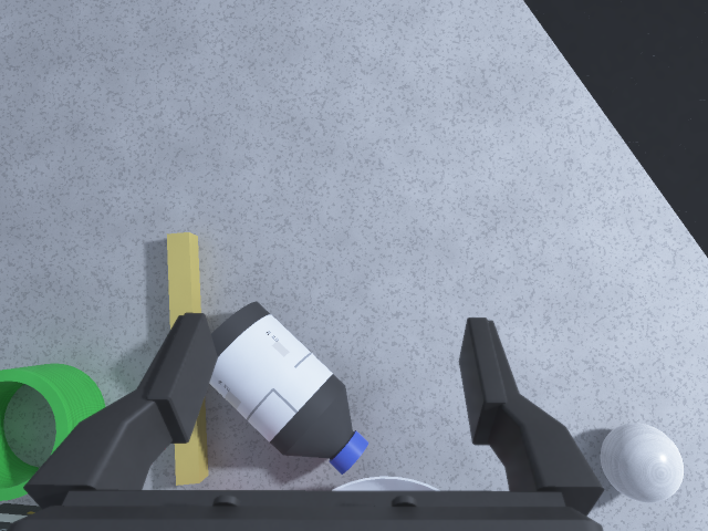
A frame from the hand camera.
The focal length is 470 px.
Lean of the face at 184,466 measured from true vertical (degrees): 90°
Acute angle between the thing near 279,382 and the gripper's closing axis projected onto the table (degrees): 42°
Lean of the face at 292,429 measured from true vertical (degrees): 76°
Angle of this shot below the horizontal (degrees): 82°
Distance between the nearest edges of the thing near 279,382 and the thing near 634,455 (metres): 0.182 m
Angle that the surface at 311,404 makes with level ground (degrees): 23°
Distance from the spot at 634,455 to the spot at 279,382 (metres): 0.263 m
